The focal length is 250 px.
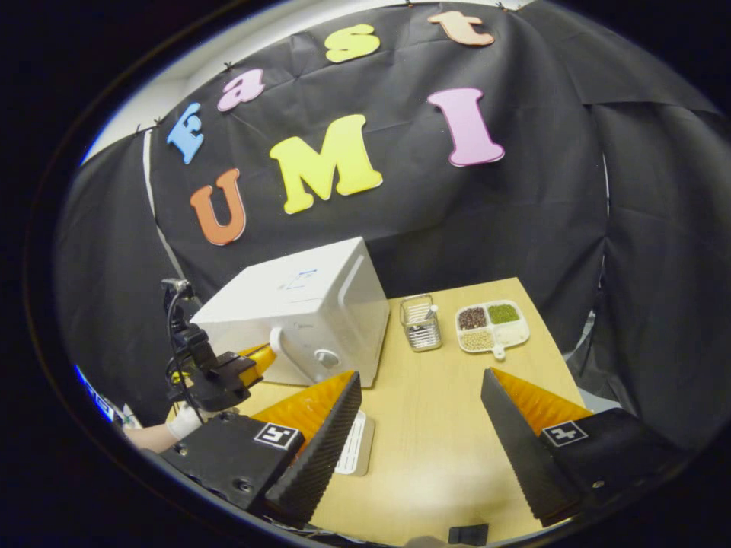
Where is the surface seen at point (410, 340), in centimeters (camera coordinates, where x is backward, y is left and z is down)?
(-50.8, -9.3, 16.5)

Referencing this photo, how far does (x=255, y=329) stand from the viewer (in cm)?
40.9

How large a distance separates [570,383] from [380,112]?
0.926 meters

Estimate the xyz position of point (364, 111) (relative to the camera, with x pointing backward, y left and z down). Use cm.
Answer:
(-62.6, 3.8, -59.1)

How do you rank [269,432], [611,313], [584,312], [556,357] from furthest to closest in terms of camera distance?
[584,312] → [611,313] → [556,357] → [269,432]

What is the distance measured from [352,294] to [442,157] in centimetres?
52.4

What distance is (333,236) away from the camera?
836mm

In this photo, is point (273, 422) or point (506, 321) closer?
point (273, 422)

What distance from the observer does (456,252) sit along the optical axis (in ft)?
2.463

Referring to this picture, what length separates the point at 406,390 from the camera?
0.419 metres

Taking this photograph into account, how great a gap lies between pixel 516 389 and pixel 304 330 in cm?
33.3

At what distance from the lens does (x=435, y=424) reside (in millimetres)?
323

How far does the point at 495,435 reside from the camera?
25.5cm

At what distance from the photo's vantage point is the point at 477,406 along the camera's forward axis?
1.063 feet

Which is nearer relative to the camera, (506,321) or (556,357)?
(556,357)

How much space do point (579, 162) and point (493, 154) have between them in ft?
1.045

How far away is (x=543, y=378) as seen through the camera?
11.98 inches

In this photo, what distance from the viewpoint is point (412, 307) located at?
0.544 m

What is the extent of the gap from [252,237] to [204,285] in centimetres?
48.1

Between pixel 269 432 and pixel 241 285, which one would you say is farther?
pixel 241 285

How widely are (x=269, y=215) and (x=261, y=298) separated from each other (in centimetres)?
52.3

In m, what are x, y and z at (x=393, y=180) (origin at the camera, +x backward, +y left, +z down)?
(-0.705, -0.075, -0.327)

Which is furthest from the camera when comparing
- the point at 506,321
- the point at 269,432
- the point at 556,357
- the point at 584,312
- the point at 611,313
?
the point at 584,312
